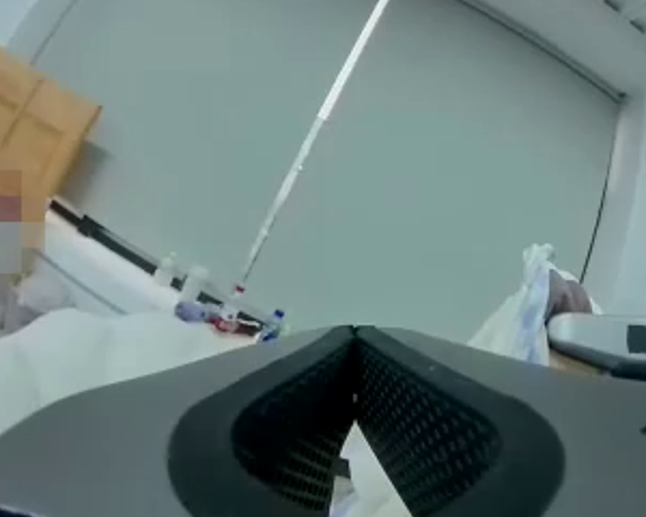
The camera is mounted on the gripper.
How far away does the spot at pixel (57, 72) sit from the point where this was shot?
A. 151 cm B. 91 cm C. 55 cm
Answer: A.
The spot at pixel (162, 218): more than 100 cm from the lens or not?
A. Yes B. No
Answer: A.
The spot at pixel (623, 113) — depth?
A. 169 cm B. 237 cm
Answer: A.
Could you work out the distance between the spot at pixel (162, 218) and the spot at pixel (623, 113)?
A. 95 cm B. 52 cm C. 173 cm D. 318 cm
Answer: D.
Report the point-to-point distance between the spot at pixel (530, 31) and the spot at pixel (145, 61).
A. 435 cm B. 742 cm C. 255 cm D. 149 cm
Answer: C.
Depth to the spot at pixel (530, 31), please.
A. 161 cm B. 323 cm
Answer: A.
